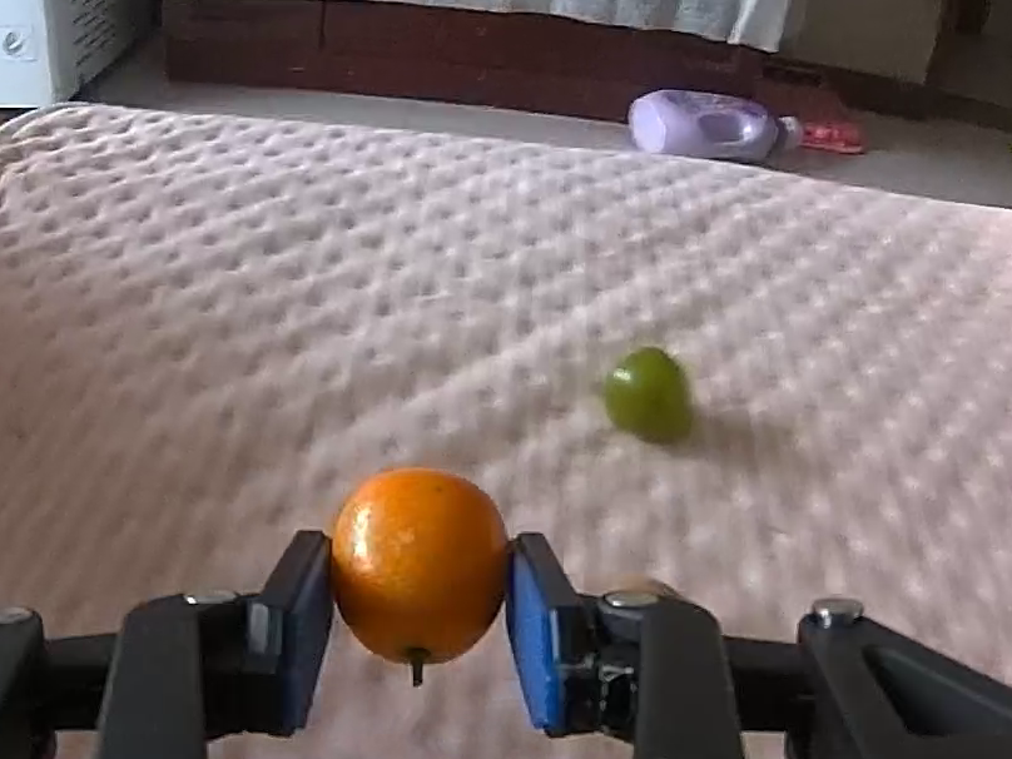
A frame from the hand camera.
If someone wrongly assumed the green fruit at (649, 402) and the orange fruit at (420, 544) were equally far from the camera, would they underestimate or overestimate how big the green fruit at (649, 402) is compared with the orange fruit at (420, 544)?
underestimate

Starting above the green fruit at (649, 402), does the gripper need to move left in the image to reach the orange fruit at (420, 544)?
yes

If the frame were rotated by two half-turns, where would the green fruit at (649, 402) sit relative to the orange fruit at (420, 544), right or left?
right

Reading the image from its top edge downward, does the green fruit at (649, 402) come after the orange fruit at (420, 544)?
no

